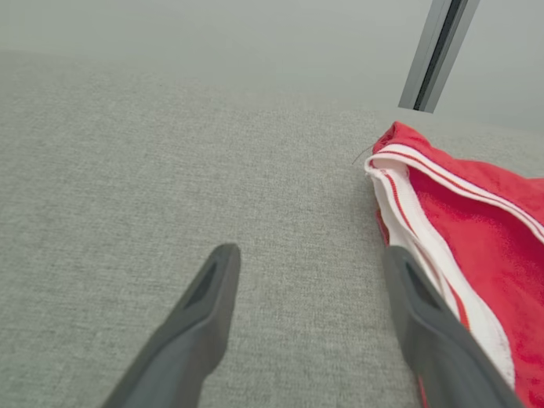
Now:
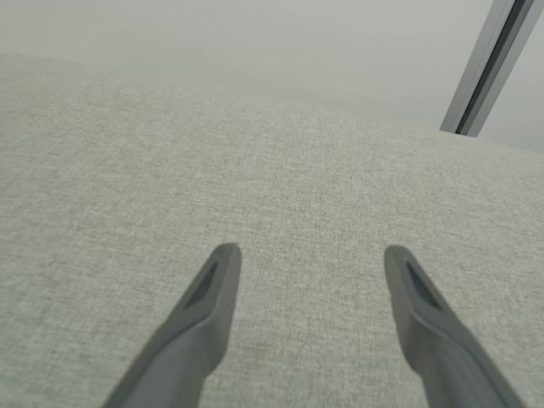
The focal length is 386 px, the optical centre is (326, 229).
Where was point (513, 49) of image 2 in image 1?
[460, 28]
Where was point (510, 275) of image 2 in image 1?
hidden
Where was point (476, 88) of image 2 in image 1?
[429, 66]
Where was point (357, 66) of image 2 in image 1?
[317, 50]
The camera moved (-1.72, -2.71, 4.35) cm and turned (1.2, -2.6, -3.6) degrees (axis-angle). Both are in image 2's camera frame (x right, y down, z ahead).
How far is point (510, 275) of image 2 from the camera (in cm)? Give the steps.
Match in image 1: hidden, so can't triangulate
Depth by eye ≈ 19.5 cm
